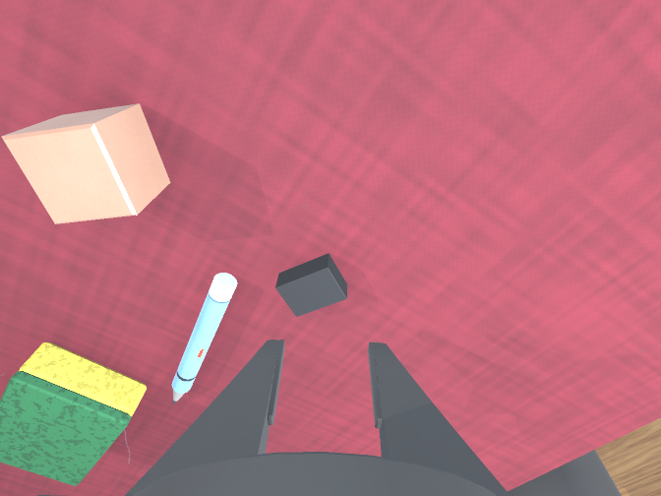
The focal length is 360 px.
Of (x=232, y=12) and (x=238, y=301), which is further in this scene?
(x=238, y=301)

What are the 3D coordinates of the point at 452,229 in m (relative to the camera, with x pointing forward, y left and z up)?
(0.152, -0.051, 0.007)

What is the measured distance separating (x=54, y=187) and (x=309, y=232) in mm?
89

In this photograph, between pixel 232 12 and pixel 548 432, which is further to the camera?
pixel 548 432

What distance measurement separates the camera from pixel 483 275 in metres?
0.16

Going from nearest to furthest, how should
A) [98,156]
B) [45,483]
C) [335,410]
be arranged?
[98,156]
[335,410]
[45,483]

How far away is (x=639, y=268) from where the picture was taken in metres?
0.16

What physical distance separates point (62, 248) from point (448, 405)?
0.719 feet

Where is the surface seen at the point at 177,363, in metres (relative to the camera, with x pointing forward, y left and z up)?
(0.203, 0.086, -0.065)

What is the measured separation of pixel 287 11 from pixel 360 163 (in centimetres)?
5.4

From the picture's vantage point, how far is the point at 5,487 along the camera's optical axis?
291 millimetres

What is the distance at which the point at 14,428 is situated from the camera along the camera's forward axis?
0.20 m

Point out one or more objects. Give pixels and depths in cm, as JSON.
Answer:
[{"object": "sponge", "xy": [60, 414], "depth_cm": 18.8}, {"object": "cube", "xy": [90, 163], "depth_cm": 11.0}, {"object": "block", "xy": [312, 285], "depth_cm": 15.6}, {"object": "pen", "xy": [204, 332], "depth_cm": 17.4}]

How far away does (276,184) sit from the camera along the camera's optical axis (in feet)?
0.47

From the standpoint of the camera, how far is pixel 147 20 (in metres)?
0.12

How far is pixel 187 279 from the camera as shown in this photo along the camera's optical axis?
171 mm

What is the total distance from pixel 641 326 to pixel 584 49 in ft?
0.45

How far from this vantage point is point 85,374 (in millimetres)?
195
